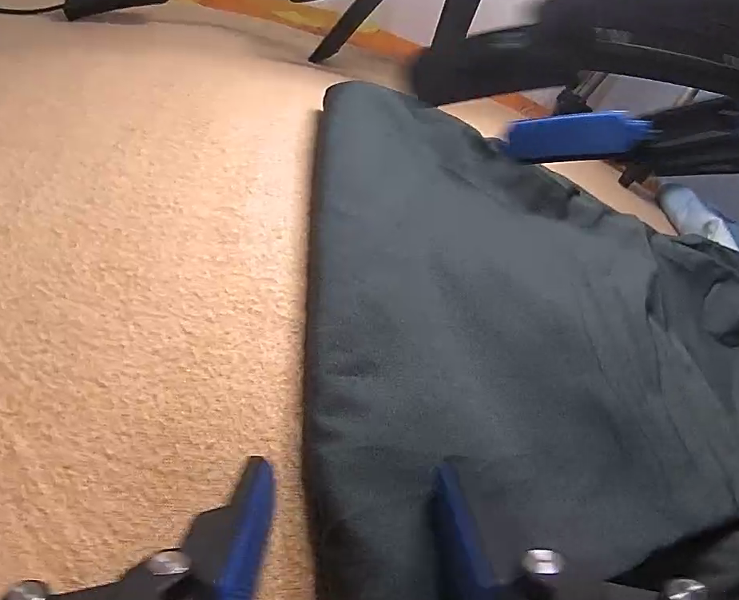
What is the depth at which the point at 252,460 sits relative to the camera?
115mm

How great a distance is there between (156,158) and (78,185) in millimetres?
38

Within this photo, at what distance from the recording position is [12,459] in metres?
0.093

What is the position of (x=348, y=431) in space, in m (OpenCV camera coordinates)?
(-0.005, 0.034, 0.125)

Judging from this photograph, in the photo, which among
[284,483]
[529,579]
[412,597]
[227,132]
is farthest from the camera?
[227,132]

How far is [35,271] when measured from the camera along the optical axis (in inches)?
5.10

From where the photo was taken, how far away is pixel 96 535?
93mm

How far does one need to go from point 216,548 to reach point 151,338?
2.90 inches

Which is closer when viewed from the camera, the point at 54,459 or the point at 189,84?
the point at 54,459

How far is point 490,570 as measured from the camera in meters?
0.075

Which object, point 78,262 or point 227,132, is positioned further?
point 227,132

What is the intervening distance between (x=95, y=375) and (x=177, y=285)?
0.140 ft

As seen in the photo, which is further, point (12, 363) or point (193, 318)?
point (193, 318)

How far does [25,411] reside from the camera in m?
0.102

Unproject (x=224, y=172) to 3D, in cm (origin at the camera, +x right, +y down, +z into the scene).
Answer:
(-6.1, -5.5, 19.8)

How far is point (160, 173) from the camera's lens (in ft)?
0.596

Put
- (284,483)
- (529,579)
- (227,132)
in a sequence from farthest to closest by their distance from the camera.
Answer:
(227,132), (284,483), (529,579)

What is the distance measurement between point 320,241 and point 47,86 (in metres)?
0.168

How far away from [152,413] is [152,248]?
0.203 ft

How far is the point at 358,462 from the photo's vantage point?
0.390ft

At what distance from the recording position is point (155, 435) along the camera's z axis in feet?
0.381

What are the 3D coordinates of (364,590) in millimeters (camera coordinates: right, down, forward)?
(-1, 63, 95)
